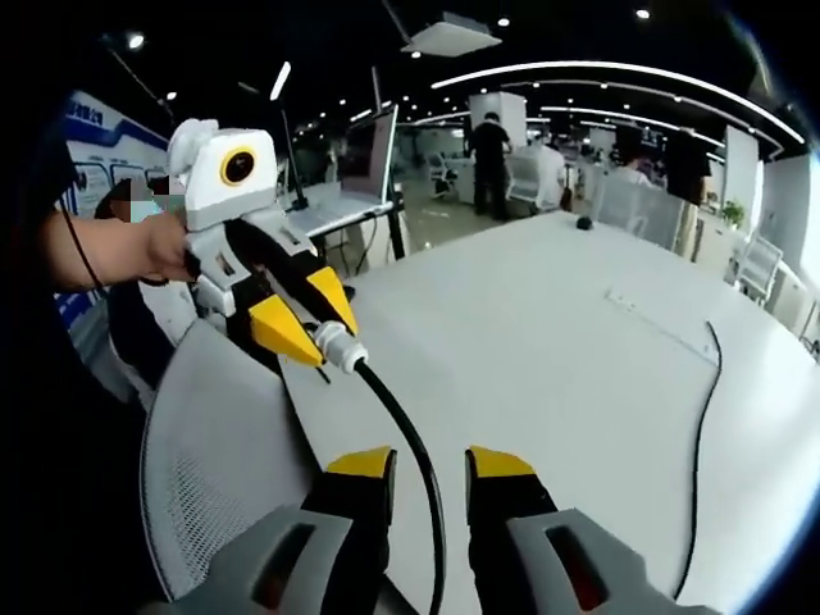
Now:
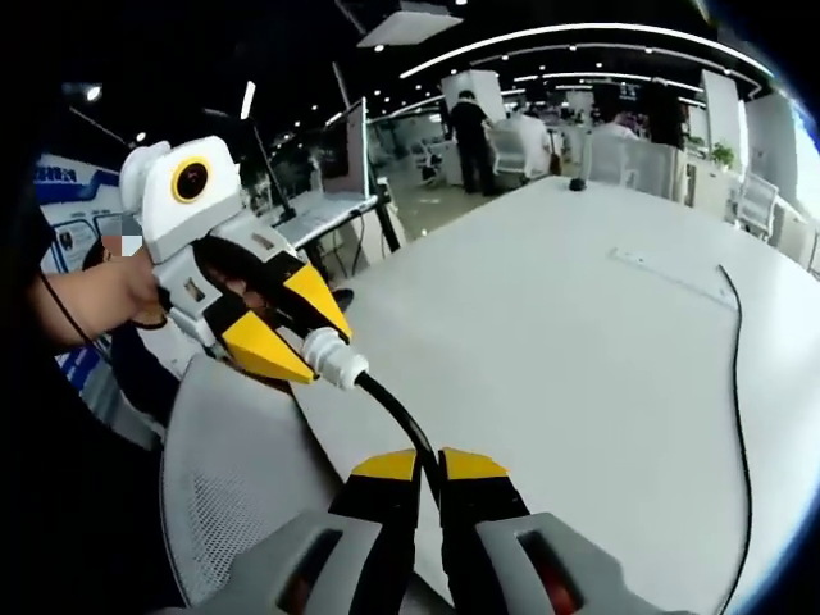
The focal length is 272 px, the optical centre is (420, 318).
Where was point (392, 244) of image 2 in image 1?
[398, 250]
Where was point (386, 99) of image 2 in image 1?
[413, 106]
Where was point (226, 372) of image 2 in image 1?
[223, 342]
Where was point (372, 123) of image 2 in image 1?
[396, 128]
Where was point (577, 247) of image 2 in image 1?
[574, 283]
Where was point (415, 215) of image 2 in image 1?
[421, 226]
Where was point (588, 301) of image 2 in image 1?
[576, 335]
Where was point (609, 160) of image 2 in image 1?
[620, 204]
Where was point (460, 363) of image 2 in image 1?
[448, 373]
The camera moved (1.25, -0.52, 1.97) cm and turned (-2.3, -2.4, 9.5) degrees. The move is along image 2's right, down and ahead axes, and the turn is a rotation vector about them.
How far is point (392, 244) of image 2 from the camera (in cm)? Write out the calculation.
Match in image 1: (398, 250)
Lens distortion: small
Without the rotation = (398, 250) rotated by (2.3, 2.4, -9.5) degrees = (397, 242)
Parallax in x = 397 - 392 = 5 px, too small to triangulate
Depth by eye ≈ 80.1 cm
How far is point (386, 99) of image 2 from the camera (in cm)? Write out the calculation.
Match in image 1: (413, 106)
Lens distortion: too large to triangulate
Depth by eye ≈ 423.3 cm
